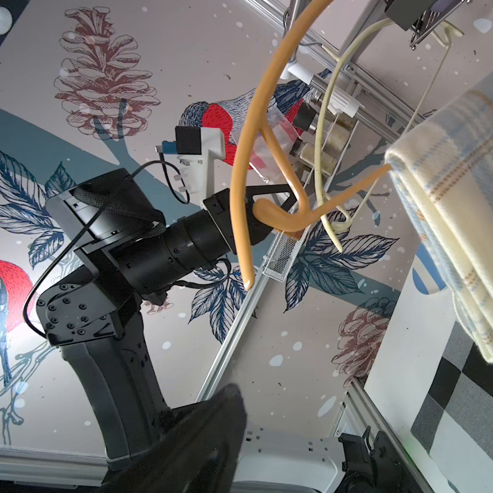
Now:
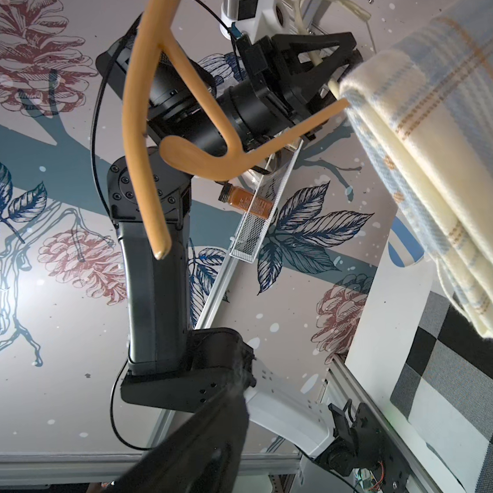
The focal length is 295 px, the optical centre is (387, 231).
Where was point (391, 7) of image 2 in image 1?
[427, 47]
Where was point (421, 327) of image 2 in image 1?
[445, 357]
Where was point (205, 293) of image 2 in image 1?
[236, 307]
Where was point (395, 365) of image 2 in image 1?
[417, 395]
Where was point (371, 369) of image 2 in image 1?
[390, 398]
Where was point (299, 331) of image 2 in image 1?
[320, 352]
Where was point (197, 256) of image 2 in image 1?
[232, 271]
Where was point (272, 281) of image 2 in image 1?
[298, 300]
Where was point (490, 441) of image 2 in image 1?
out of view
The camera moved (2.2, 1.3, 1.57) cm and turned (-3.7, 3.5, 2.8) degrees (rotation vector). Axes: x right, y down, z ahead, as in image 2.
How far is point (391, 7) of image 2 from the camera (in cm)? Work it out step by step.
In image 1: (427, 47)
Lens distortion: small, but non-square pixels can throw off triangulation
Depth by eye ≈ 62.0 cm
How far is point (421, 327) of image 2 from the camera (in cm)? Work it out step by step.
In image 1: (445, 357)
Lens distortion: small, but non-square pixels can throw off triangulation
Depth by eye ≈ 60.8 cm
